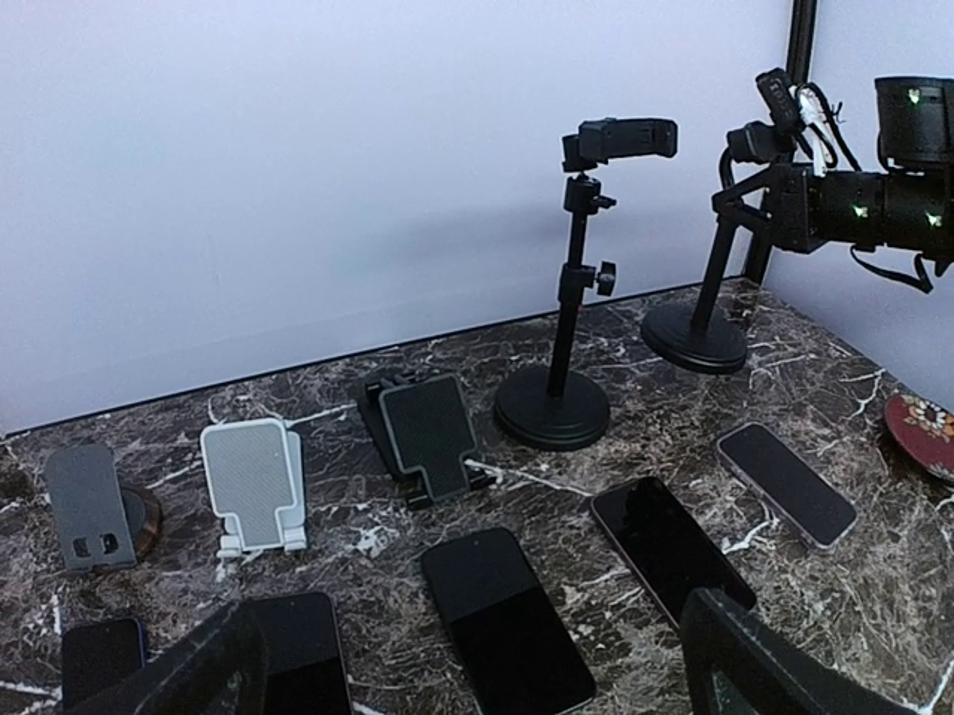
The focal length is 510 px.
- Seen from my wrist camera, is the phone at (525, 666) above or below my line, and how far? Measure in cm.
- A correction of 19.9cm down.
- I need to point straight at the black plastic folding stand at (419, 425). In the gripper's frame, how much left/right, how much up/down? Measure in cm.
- Go 3.9cm left and 12.0cm down.
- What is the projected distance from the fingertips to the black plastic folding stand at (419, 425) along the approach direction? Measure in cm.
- I'd say 27.7cm.
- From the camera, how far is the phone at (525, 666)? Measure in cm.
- 27.6cm from the camera.
